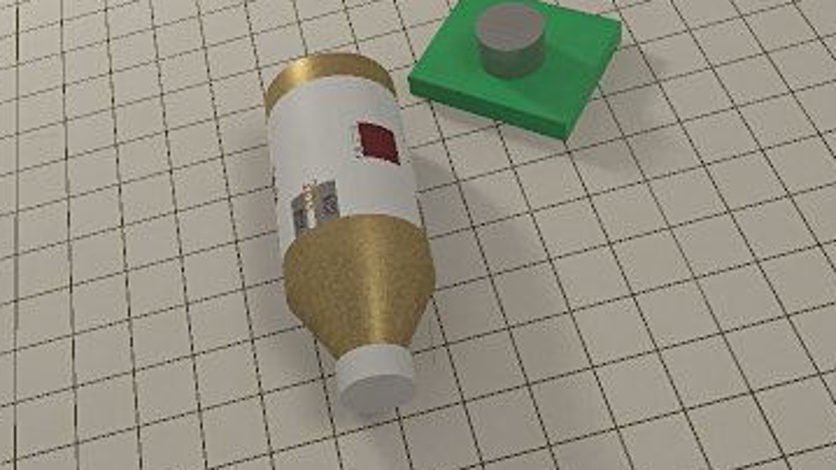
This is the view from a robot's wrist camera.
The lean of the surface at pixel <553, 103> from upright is 90 deg.
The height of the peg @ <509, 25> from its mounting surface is 20 millimeters.
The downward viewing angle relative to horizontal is 55 deg.
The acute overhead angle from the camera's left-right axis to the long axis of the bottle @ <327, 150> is 80 deg.
